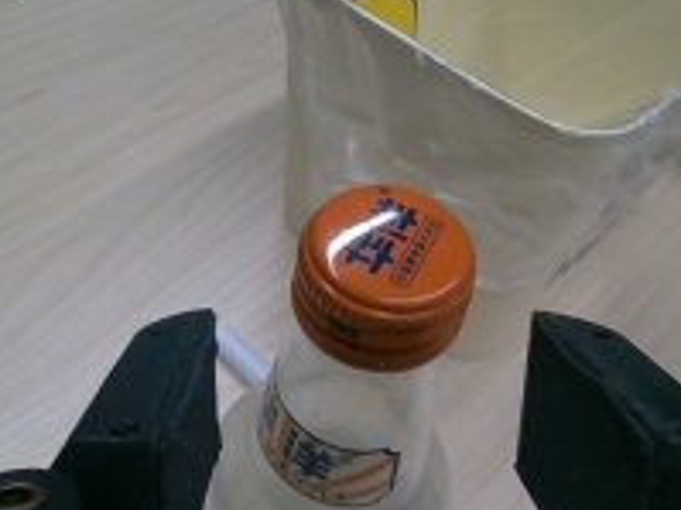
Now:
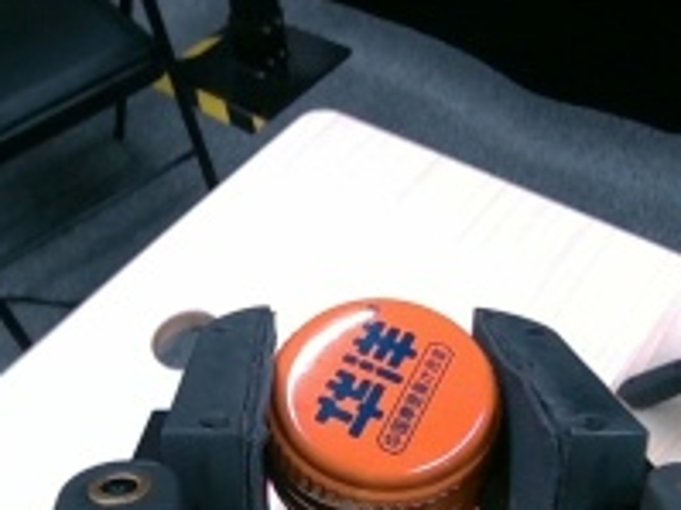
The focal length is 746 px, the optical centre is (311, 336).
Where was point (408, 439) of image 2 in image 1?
moved
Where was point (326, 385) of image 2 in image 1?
moved
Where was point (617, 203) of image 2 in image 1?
hidden
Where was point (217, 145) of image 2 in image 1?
hidden
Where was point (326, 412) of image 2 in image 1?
moved
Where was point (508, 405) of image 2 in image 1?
on the gripper
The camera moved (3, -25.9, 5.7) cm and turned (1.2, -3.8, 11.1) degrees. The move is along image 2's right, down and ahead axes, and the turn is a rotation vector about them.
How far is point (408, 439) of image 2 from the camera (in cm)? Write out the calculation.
Same point in image 1: it moved, so can't triangulate
Depth by eye ~ 8.4 cm
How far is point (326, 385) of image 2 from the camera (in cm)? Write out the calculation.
Same point in image 1: it moved, so can't triangulate
Depth by eye ~ 9.0 cm
